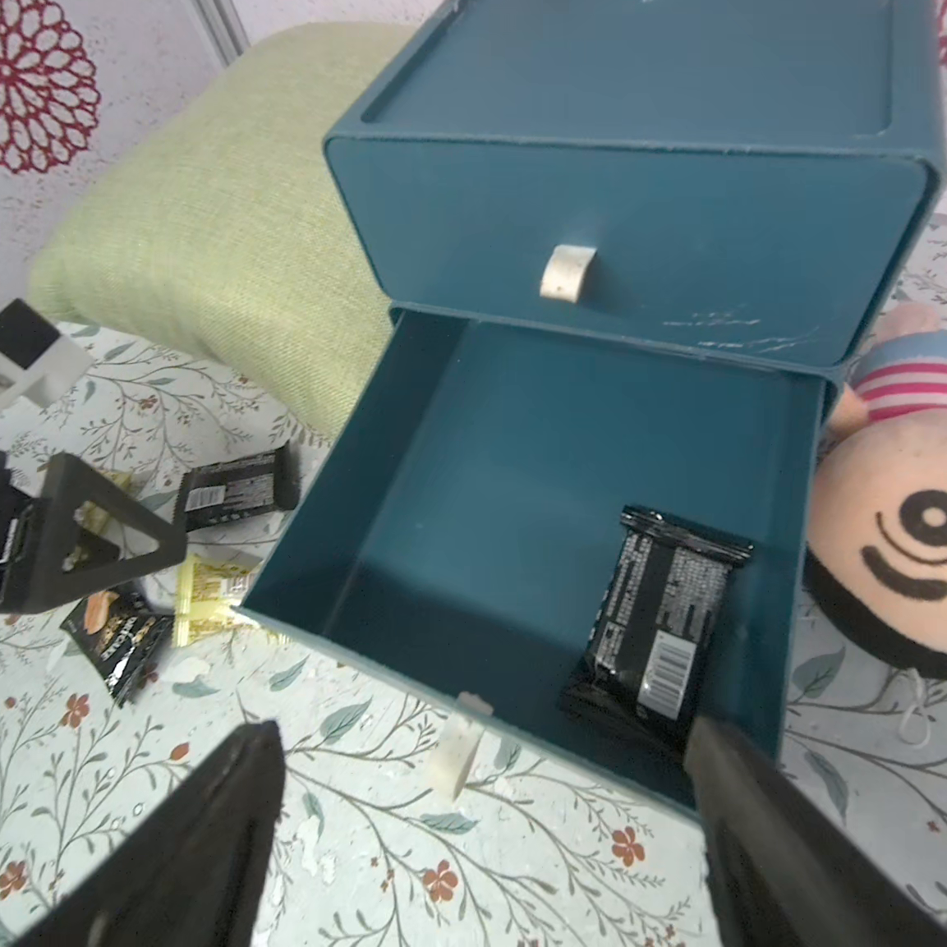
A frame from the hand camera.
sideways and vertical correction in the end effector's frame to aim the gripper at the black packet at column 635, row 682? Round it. 6 cm right, then 8 cm down
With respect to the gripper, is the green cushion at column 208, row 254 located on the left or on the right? left
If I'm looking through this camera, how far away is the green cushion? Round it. ~36 cm
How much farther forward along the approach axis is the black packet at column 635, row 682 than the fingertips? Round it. ~9 cm
